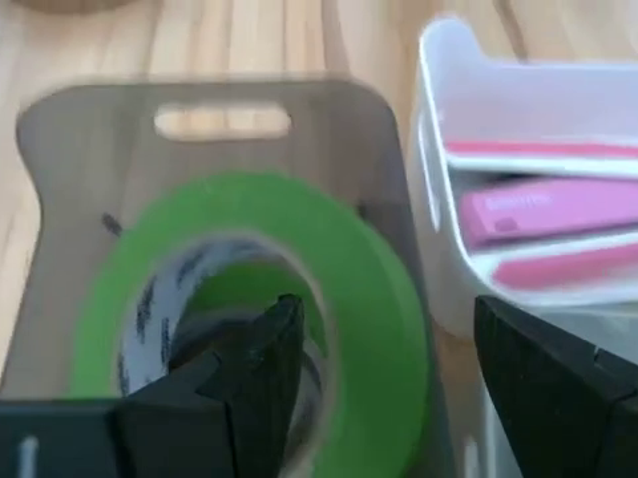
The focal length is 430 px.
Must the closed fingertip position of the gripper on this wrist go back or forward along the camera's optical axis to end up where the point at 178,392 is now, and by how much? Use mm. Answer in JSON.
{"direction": "back", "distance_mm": 46}

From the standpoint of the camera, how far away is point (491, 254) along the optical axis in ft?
0.635

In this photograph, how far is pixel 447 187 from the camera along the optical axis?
0.485ft

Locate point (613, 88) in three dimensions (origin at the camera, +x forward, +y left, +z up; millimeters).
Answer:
(223, -162, 83)

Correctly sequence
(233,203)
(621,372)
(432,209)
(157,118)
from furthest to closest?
(157,118), (432,209), (233,203), (621,372)

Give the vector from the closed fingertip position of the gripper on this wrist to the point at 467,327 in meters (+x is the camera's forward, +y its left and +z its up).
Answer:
(0.074, -0.046, -0.018)

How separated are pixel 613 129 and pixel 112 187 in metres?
0.290

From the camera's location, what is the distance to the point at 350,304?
11.6cm

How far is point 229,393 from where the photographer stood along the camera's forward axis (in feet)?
0.203

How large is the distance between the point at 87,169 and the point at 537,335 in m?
0.248

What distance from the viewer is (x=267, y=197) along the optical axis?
0.439 feet

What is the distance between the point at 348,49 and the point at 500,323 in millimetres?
257

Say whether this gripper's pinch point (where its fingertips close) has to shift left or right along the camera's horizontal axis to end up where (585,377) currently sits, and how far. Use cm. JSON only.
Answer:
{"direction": "right", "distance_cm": 2.1}

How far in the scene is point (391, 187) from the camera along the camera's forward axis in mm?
243

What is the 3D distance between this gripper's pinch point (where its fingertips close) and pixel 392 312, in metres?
0.005

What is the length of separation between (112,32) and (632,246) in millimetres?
337

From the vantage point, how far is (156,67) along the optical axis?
0.940 feet

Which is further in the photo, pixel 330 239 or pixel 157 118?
pixel 157 118

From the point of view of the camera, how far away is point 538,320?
8.4cm

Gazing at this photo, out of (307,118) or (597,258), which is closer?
(597,258)

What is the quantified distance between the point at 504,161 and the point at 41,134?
0.258 meters

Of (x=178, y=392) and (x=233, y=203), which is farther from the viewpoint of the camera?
(x=233, y=203)

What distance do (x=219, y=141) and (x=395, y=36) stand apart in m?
0.148

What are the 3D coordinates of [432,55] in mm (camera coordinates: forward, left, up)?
(196, -53, 85)

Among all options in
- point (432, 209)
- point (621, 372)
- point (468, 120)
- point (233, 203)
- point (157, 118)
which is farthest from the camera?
point (157, 118)

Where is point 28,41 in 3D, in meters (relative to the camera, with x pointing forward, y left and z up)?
(0.296, 0.189, 0.129)

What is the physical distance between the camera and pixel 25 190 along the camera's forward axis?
0.243 meters
